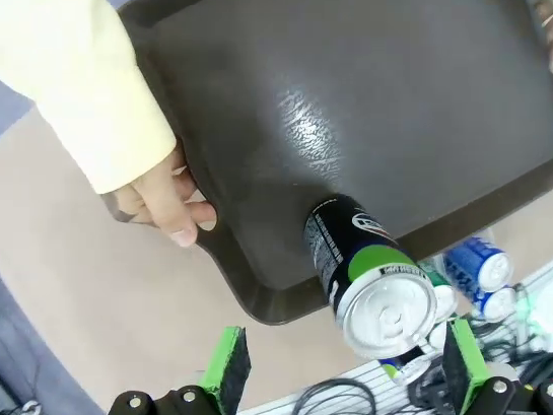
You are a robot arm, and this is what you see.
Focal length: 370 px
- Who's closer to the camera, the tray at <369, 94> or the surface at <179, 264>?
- the tray at <369, 94>
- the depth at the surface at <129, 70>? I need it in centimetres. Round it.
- 20 cm
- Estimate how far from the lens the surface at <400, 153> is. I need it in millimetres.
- 289 mm
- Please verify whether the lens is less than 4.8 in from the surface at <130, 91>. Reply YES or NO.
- NO
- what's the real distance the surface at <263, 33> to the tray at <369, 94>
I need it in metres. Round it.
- 0.09 m
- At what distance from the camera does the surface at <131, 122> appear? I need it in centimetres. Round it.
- 20 cm
